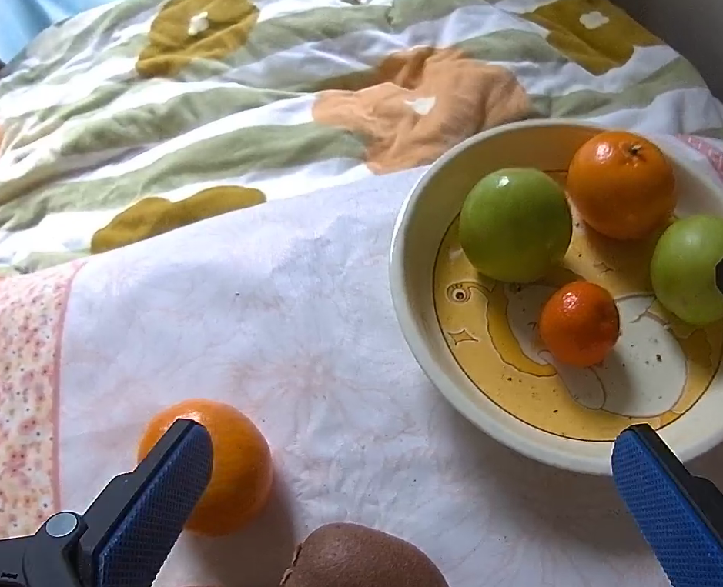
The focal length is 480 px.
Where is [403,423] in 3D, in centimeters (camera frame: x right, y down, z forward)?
(1.8, 5.8, 20.4)

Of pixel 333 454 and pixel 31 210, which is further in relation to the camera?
pixel 31 210

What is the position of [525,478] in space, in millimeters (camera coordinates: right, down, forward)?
(69, 80, 183)

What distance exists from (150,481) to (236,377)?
0.454 feet

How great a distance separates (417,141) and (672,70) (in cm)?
38.9

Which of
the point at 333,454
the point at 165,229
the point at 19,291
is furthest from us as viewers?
the point at 165,229

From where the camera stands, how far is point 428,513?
0.599 feet

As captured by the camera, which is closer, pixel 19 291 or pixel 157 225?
pixel 19 291

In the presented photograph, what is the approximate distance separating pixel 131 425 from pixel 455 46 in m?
0.629

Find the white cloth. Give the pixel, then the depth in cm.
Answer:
(340, 320), 23.5 cm

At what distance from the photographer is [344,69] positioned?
0.626m

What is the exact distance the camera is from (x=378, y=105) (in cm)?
58.5

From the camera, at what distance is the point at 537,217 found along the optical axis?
193mm

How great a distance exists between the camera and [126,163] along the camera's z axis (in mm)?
619

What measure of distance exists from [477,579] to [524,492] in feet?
0.141

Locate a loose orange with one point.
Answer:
[220, 462]

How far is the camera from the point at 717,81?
0.668 metres

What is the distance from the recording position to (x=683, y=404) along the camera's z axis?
17.9 cm

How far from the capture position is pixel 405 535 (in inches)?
7.05
